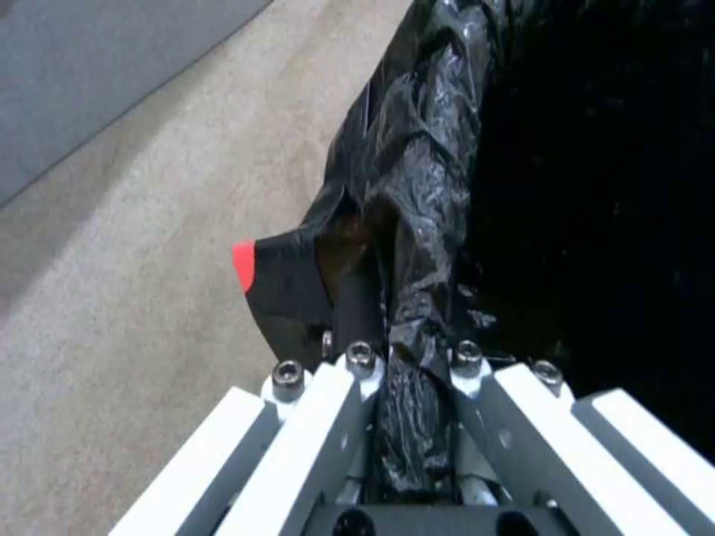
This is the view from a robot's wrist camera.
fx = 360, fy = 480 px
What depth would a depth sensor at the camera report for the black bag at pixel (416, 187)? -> 4.2 inches.
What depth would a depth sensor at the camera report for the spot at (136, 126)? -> 21.2 inches.
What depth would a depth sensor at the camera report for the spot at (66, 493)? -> 13.5 inches.
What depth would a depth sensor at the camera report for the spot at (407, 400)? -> 3.5 inches.
